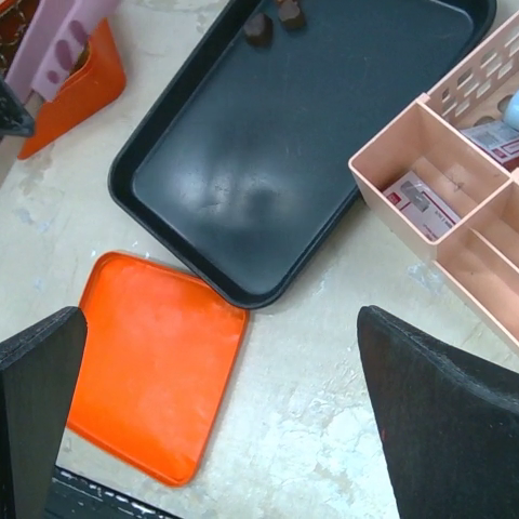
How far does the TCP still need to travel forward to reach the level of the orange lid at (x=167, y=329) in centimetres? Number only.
15.9
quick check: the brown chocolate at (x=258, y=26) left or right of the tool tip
right
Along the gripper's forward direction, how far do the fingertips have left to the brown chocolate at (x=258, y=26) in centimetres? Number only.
40.7
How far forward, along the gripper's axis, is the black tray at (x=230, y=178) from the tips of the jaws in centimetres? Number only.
27.9
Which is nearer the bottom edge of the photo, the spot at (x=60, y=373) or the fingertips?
the spot at (x=60, y=373)
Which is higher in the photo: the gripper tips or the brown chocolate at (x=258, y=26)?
the brown chocolate at (x=258, y=26)
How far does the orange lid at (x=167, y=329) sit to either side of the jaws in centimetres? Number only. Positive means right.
-5.5
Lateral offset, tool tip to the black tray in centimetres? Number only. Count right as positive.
0.7
